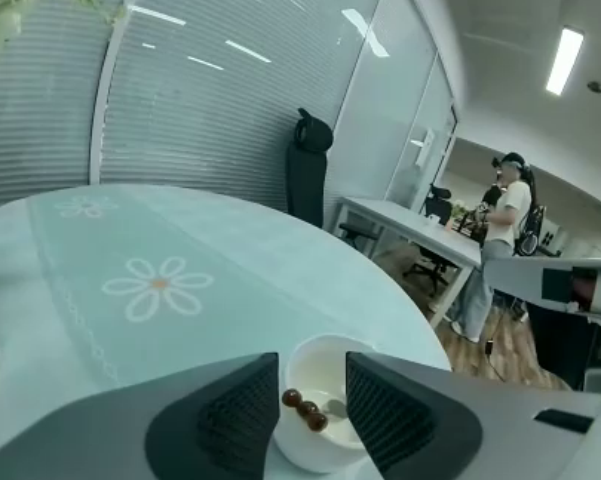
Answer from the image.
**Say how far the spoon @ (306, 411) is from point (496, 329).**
299.1 cm

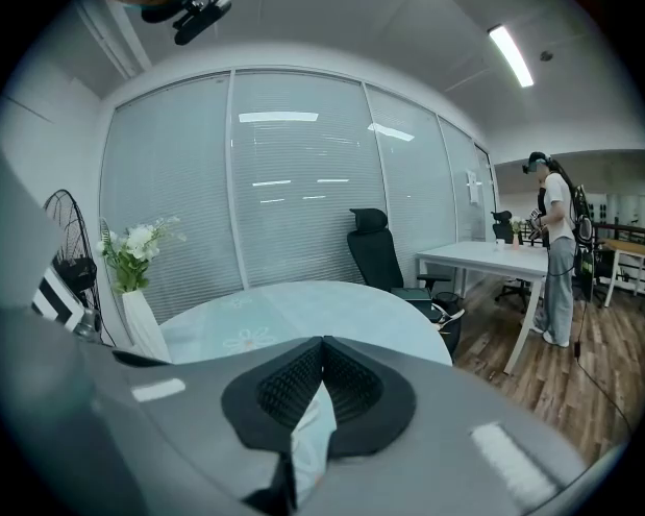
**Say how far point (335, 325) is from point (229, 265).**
74.0 cm

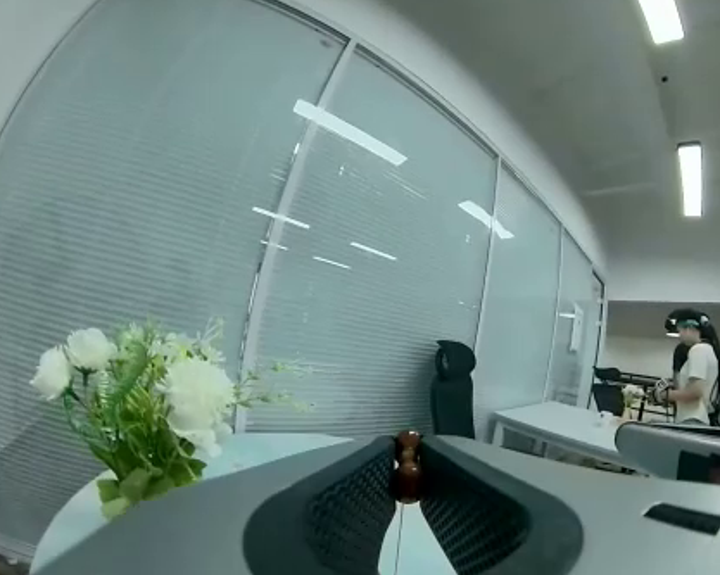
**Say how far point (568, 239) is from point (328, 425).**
265.0 cm

